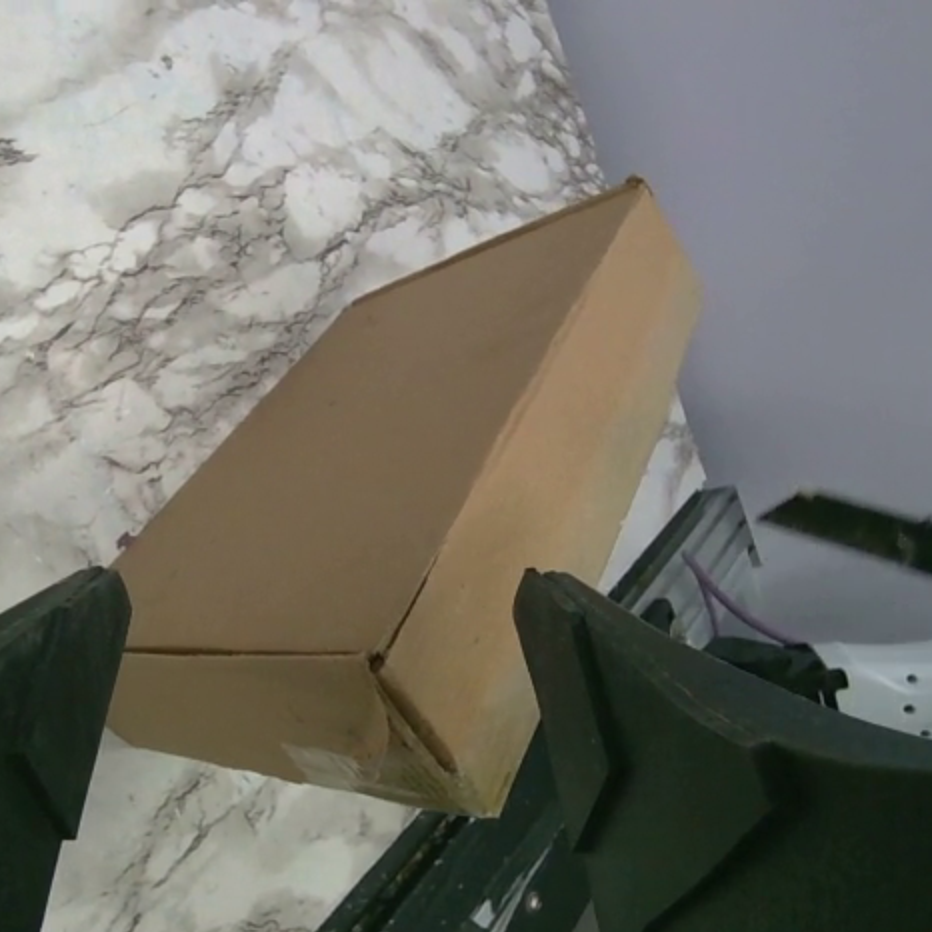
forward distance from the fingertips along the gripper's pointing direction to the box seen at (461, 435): 8.6 cm
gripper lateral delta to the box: 3.8 cm right
